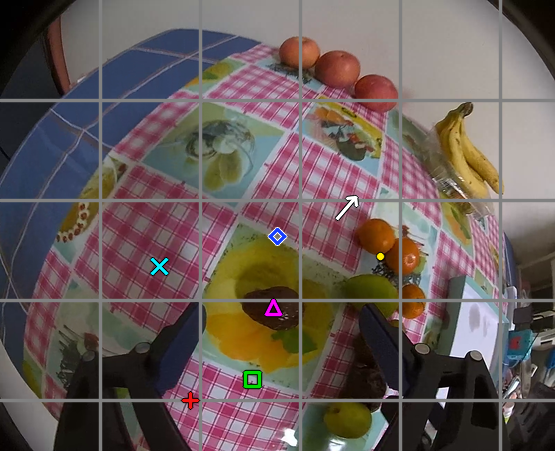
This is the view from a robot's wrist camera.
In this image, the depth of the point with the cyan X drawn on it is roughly 6.0 inches.
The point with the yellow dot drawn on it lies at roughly 8.3 inches from the camera.
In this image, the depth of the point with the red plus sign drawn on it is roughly 5.0 inches.
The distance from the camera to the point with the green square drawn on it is 5.7 inches.
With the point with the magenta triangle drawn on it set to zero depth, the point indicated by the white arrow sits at 3.2 inches.
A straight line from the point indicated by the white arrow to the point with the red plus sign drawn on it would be 10.0 inches long.
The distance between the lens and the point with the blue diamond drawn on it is 7.3 inches.
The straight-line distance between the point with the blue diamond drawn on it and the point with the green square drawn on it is 4.9 inches.
